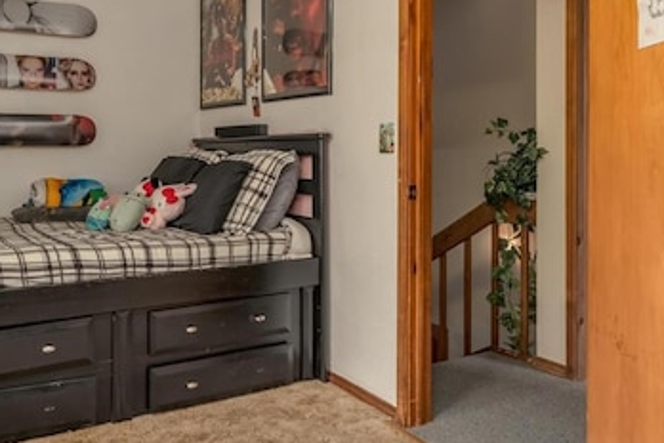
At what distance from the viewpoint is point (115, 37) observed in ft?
12.4

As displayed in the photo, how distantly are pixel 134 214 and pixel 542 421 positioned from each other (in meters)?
1.99

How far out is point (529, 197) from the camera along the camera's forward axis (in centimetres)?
334

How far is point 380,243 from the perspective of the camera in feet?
8.86

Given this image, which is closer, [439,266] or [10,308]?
[10,308]

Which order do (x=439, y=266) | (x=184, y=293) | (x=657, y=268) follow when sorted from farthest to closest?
(x=439, y=266) > (x=184, y=293) > (x=657, y=268)

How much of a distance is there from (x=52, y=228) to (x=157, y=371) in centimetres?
100

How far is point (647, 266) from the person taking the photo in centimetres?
158

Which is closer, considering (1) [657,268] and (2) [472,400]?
(1) [657,268]

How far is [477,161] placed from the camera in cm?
481

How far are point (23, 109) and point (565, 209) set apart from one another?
3.16 meters

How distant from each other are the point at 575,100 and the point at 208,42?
89.4 inches

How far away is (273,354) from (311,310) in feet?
0.92

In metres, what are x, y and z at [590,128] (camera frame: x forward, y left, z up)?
(1.82, -0.72, 0.27)

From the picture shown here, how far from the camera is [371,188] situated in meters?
2.72

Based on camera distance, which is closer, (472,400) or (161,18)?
(472,400)

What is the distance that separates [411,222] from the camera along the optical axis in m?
2.52

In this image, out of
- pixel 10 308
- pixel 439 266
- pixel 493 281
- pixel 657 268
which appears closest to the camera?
pixel 657 268

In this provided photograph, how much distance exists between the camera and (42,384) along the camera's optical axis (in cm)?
226

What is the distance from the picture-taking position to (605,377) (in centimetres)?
179

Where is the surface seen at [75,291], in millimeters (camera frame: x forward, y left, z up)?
(2300, 1030, -283)

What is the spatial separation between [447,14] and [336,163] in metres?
2.58

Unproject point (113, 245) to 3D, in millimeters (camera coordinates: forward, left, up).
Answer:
(2423, 922, -104)
